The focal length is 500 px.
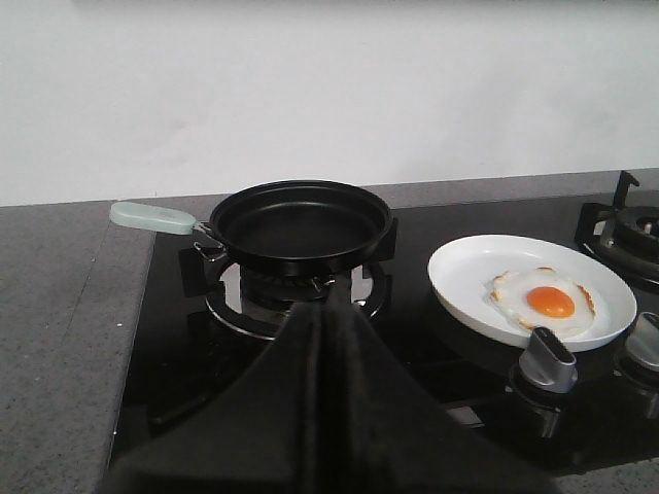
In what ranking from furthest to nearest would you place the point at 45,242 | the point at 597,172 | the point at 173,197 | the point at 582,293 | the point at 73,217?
1. the point at 597,172
2. the point at 173,197
3. the point at 73,217
4. the point at 45,242
5. the point at 582,293

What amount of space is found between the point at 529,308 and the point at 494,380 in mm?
93

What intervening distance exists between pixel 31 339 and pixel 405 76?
54.8cm

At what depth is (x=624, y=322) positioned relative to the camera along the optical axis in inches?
17.23

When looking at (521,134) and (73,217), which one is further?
(521,134)

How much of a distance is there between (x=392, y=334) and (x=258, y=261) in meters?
0.14

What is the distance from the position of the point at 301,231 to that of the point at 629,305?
30.8 centimetres

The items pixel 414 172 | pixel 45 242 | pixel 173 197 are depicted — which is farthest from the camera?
pixel 414 172

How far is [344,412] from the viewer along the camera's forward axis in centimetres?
8.2

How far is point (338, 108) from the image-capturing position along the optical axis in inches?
28.05

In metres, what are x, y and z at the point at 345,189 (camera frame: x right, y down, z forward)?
(0.016, -0.036, 0.526)

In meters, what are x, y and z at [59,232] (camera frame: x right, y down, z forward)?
(-0.327, 0.009, 0.613)

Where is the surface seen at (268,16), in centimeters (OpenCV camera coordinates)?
(-7.8, -26.0, 63.8)

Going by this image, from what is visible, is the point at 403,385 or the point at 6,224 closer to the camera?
the point at 403,385

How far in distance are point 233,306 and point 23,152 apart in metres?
0.39

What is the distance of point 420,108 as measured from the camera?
0.74 metres

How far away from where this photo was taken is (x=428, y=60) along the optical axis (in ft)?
2.33

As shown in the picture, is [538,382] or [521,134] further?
[521,134]

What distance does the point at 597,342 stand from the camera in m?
0.41

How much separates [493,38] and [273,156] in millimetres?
353

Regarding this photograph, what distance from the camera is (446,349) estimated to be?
428 mm

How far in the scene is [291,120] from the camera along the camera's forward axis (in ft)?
2.32

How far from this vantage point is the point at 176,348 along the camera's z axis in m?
0.42
